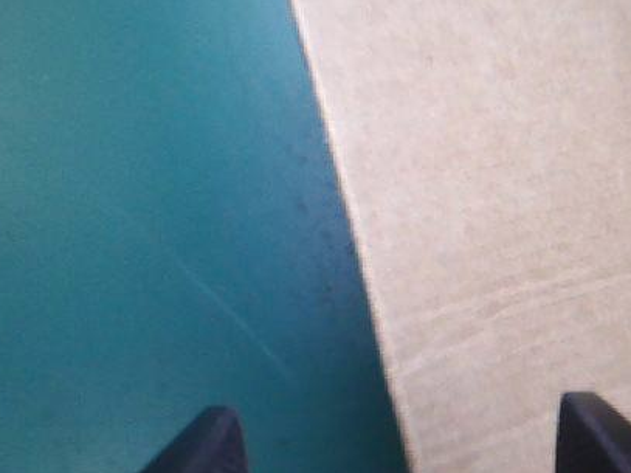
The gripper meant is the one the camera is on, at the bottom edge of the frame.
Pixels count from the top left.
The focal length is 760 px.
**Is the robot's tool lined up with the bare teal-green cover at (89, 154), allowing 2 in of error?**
Nope.

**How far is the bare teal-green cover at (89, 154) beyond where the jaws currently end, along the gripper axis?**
16.8 cm.

